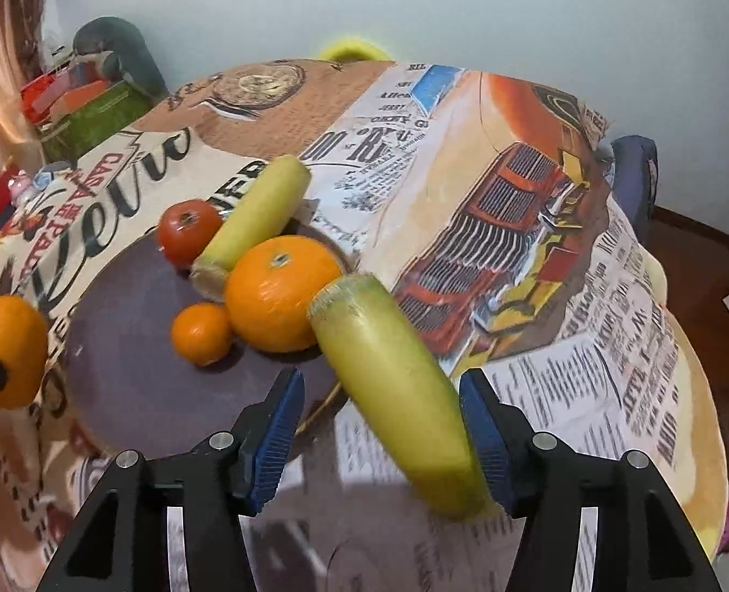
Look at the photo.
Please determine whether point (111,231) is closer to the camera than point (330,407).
No
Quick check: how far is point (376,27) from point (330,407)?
120.0 cm
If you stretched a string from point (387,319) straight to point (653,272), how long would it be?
30.8 cm
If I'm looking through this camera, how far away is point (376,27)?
86.9 cm
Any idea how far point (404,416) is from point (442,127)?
28.4 cm
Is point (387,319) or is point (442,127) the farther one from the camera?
Point (442,127)
